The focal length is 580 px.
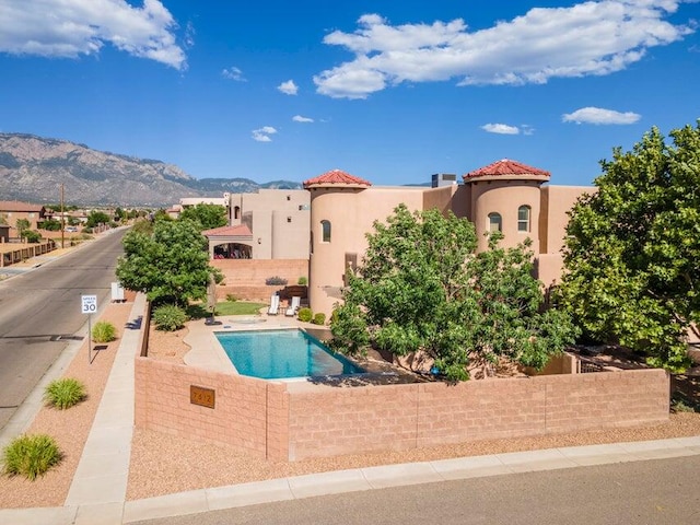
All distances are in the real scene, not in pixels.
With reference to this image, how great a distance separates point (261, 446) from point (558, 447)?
24.4 ft

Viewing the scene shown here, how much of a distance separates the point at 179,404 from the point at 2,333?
58.9 ft

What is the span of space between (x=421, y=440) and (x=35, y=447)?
346 inches

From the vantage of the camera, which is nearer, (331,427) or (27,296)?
(331,427)

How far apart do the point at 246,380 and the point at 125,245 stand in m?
18.3

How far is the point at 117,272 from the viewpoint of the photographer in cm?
2881

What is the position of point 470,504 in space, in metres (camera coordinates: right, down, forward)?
(2.45, 4.91, 11.73)

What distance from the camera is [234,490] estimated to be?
476 inches

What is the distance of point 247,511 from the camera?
11.3 m

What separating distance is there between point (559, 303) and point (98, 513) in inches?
560

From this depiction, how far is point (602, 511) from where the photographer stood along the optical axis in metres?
11.6

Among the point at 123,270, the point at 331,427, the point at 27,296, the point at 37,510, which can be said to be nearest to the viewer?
the point at 37,510

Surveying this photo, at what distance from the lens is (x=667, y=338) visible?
16125mm

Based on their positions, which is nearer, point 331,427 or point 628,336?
point 331,427

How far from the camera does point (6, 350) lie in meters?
24.2

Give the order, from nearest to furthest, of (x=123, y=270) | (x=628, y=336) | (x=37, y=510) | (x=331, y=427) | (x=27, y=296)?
(x=37, y=510) < (x=331, y=427) < (x=628, y=336) < (x=123, y=270) < (x=27, y=296)

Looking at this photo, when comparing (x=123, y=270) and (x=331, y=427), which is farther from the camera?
(x=123, y=270)

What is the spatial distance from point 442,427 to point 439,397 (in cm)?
78

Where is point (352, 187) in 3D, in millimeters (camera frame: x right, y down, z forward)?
(145, -3984, 30750)

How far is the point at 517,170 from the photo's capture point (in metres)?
26.0

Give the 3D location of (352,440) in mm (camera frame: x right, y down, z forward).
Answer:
(65, 4236, 13781)

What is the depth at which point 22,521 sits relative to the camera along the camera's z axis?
10.8m

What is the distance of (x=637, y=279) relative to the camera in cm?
1678
